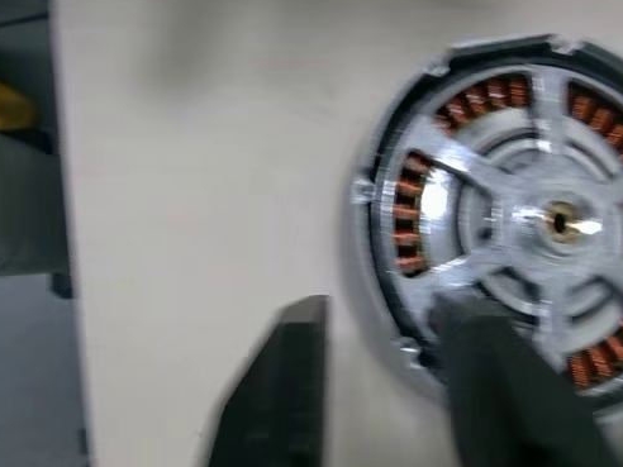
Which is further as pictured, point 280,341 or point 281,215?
point 281,215

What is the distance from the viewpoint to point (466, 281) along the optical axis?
0.11m

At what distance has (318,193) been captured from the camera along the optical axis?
0.442 ft

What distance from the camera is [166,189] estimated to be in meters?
0.13

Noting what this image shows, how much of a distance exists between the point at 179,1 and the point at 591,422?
13.6cm

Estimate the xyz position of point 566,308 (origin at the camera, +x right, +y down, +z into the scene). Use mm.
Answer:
(59, 17, 112)

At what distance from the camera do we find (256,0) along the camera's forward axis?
140mm

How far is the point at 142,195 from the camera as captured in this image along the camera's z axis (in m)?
0.13

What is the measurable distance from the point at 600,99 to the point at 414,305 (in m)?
0.07

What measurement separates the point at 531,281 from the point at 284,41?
0.298 ft

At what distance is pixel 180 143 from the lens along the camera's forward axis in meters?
0.13

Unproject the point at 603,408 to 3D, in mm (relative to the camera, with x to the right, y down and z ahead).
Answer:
(66, 39, 108)

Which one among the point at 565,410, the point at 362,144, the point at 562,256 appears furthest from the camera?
the point at 362,144

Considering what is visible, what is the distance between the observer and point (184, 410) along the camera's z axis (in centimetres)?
12.1

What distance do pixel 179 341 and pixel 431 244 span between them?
0.219 ft

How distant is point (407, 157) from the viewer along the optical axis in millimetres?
123

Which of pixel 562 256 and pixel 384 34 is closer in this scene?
pixel 562 256

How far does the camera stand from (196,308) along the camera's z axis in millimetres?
126

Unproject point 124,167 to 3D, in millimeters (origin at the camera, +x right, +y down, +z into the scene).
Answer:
(-48, -17, 128)

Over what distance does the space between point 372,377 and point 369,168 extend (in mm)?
54

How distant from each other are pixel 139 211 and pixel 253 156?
3.3 centimetres

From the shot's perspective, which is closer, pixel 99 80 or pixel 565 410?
pixel 565 410

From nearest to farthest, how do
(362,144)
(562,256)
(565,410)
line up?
(565,410) → (562,256) → (362,144)
